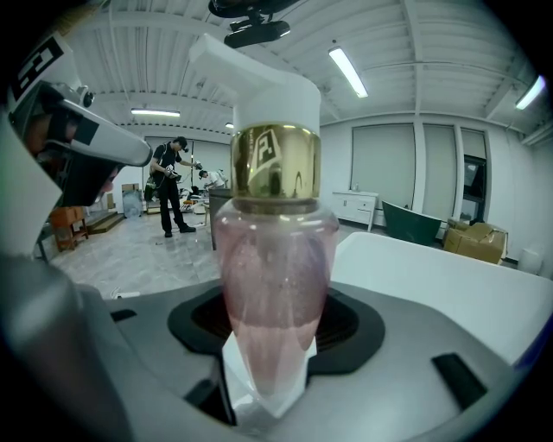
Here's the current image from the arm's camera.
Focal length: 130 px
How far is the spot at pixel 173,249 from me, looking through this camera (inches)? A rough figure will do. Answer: approx. 54 in
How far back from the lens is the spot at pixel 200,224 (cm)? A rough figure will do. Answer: approx. 245 cm
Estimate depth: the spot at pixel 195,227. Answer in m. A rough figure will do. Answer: approx. 2.25 m
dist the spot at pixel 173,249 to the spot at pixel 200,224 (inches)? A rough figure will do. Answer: approx. 45 in
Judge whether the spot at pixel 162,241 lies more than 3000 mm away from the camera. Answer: no
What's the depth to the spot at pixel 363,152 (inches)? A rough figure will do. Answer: approx. 101 in
